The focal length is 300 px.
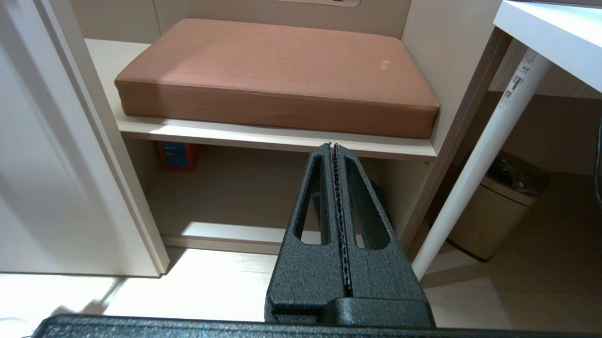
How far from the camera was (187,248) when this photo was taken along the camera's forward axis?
918 mm

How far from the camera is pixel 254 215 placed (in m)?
0.959

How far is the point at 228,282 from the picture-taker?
84.9 cm

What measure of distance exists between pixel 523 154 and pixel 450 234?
0.602 meters

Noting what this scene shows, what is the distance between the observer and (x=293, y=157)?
1.160 m

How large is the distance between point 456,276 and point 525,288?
20.3 centimetres

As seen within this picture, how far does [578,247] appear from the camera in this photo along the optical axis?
3.329ft

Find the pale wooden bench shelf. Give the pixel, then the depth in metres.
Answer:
(263,135), 0.660 metres

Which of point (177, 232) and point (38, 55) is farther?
point (177, 232)

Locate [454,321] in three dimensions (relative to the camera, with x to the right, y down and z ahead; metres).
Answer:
(0.409, 0.403, 0.807)

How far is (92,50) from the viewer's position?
92.4 centimetres

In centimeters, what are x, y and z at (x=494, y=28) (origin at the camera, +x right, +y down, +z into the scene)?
(30.6, -22.9, 47.4)

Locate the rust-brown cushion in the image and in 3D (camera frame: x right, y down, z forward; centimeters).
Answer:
(278, 71), at (-5.6, -23.0, 68.6)

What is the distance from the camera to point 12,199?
637 mm

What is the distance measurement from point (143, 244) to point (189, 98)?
1.252 ft

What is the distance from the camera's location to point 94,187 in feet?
2.015

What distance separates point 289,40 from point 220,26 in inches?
8.51

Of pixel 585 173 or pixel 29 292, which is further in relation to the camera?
pixel 585 173

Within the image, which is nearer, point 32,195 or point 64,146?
point 64,146
